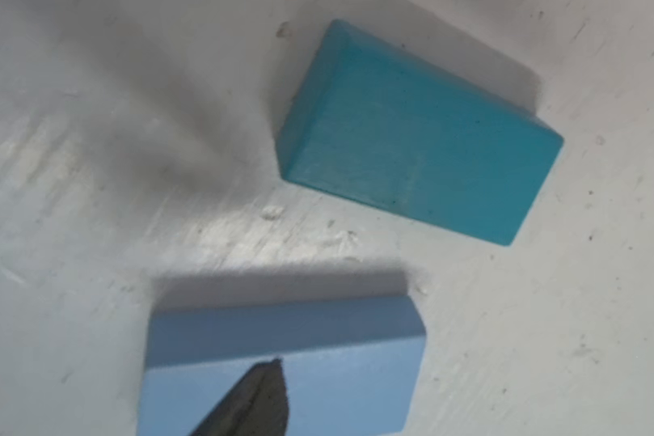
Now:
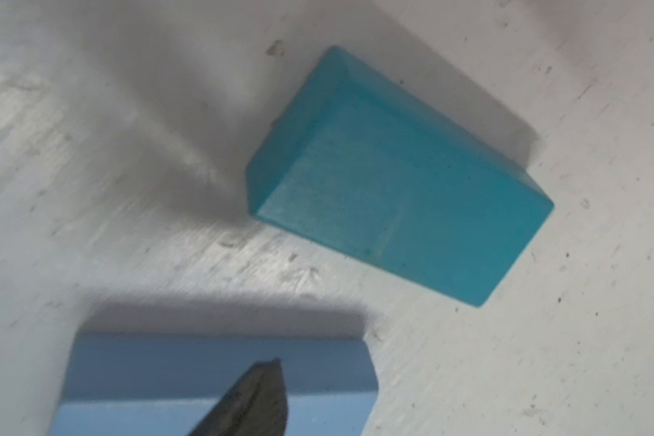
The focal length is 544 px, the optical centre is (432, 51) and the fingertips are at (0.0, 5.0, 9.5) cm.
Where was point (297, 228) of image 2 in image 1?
[325, 187]
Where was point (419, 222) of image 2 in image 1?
[438, 170]
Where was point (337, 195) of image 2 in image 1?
[357, 151]
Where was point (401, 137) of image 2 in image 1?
[408, 91]
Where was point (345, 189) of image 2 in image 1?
[364, 145]
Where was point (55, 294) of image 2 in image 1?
[127, 279]
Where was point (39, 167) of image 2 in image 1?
[94, 166]
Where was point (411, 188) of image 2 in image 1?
[425, 138]
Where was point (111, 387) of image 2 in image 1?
[189, 355]
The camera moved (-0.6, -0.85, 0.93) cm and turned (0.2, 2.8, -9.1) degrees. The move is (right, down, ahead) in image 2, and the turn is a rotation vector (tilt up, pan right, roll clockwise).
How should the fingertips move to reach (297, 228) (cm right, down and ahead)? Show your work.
Match in image 1: (325, 187)
Lens distortion: small
With the camera's turn undone = (325, 187) rotated by (-0.2, -2.8, 9.1) degrees = (276, 170)
Parallax in y = 170 − 228 = -58 px
Pixels from centre = 170 − 51 = 119 px
Depth = (focal length × move down − pixels from centre × move ahead) ÷ parallax = (544 × (-0.85) − 119 × 0.93) ÷ (-58) = (-462.4 − 110.67) ÷ (-58) = -573.07 ÷ (-58) = 9.9 cm
Right of the camera ≈ -2.5 cm
Down from the camera ≈ 3.0 cm
Offset = (right, down, depth) − fingertips = (-2.5, 3.0, 9.9) − (0.0, 5.0, 9.5) = (-2.5, -2.0, 0.4) cm
Between the fingers? maybe
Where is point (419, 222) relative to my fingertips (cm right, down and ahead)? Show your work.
Match in image 1: (438, 170)
Lens distortion: small
With the camera's turn undone = (438, 170) rotated by (-0.2, -2.8, 9.1) degrees = (392, 170)
Parallax in y = 170 − 222 = -52 px
Pixels from centre = 170 − 51 = 119 px
Depth = (focal length × move down − pixels from centre × move ahead) ÷ parallax = (544 × (-0.85) − 119 × 0.93) ÷ (-52) = (-462.4 − 110.67) ÷ (-52) = -573.07 ÷ (-52) = 11.0 cm
Right of the camera ≈ -0.3 cm
Down from the camera ≈ 3.2 cm
Offset = (right, down, depth) − fingertips = (-0.3, 3.2, 11.0) − (0.0, 5.0, 9.5) = (-0.3, -1.8, 1.5) cm
Between the fingers? no
